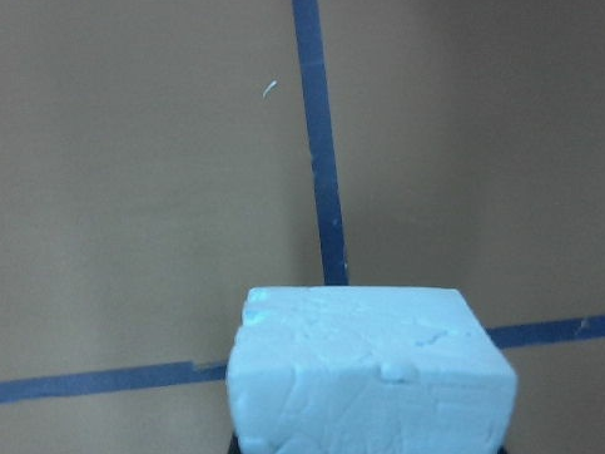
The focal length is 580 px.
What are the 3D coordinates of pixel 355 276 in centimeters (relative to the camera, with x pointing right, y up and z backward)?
(2.2, -2.1, -24.0)

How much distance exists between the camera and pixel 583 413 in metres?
0.246

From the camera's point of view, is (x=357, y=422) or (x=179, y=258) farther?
(x=179, y=258)

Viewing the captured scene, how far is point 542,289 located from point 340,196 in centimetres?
9.3

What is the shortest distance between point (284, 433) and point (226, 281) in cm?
12.1

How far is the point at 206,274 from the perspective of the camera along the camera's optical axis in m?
0.241

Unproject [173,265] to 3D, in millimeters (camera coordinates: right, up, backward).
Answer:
(-53, -16, -241)

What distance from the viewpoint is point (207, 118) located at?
0.234 metres

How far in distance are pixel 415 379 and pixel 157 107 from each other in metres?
0.159

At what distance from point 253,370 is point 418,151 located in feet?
0.453

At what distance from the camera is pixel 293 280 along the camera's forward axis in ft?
0.790

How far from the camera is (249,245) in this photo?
23.9 centimetres

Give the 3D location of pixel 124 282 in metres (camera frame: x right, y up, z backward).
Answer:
(-0.074, -0.023, -0.242)

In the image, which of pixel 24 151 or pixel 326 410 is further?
pixel 24 151

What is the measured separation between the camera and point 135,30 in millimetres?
230

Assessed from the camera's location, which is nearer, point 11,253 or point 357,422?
point 357,422

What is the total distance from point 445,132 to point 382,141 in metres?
0.025

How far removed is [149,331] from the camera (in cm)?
24.5

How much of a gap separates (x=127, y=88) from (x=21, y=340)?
0.375 ft

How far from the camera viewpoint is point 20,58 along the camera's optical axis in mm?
232

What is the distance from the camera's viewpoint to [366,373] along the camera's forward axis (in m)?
0.124
